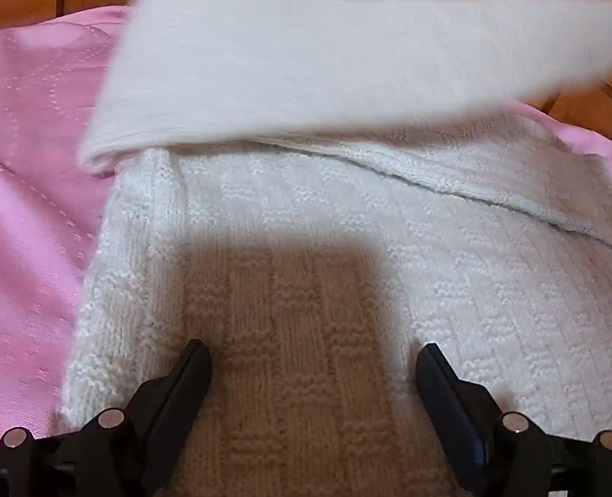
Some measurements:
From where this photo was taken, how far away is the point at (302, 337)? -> The depth is 0.125 m.
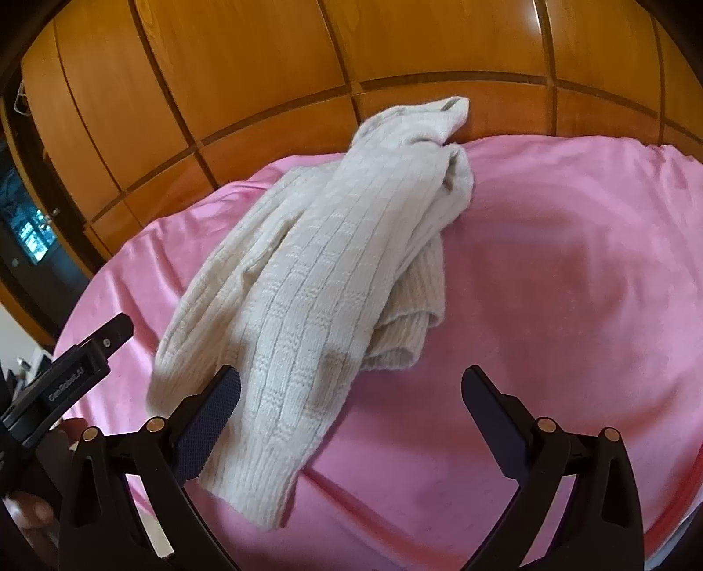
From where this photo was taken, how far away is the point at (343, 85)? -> The depth is 0.362 m.
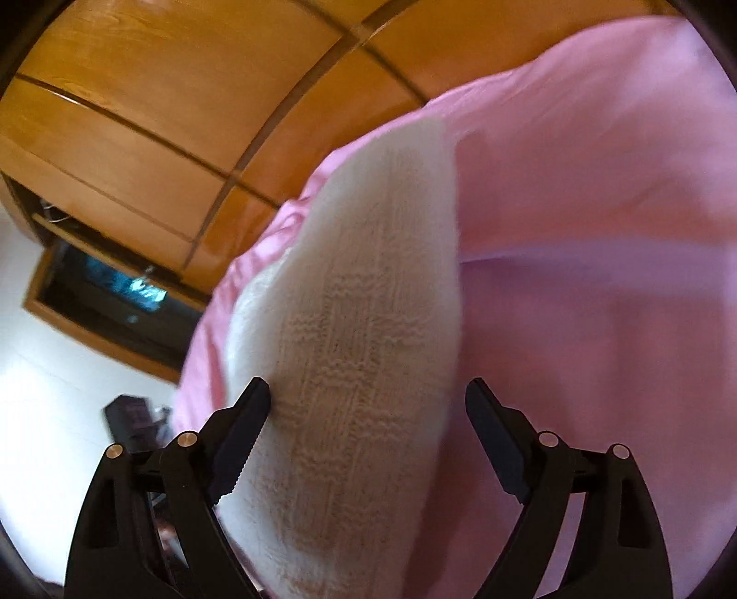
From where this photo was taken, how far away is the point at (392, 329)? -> The depth is 0.110 m.
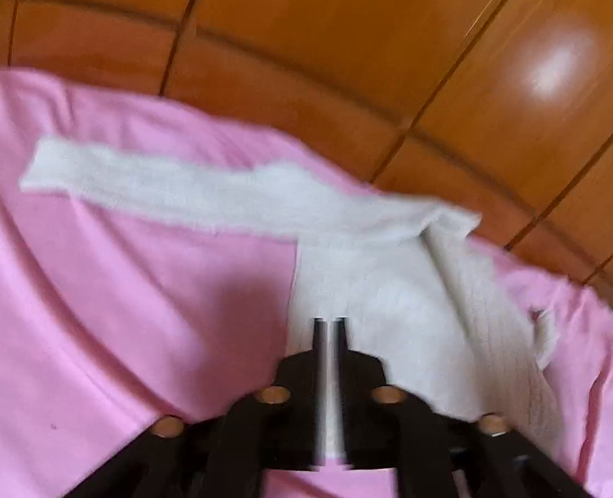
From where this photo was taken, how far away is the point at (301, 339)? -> The depth is 0.294 m.
